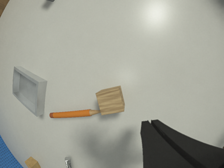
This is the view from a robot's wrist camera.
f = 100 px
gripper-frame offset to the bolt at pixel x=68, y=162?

0.13 m to the left / 0.13 m down / 0.05 m forward.

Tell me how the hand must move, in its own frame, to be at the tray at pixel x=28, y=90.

0.22 m to the left / 0.02 m up / 0.08 m forward.

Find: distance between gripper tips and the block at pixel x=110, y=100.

0.05 m.

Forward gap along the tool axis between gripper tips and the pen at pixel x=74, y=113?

0.05 m.

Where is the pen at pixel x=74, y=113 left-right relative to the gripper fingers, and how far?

0.09 m to the left.

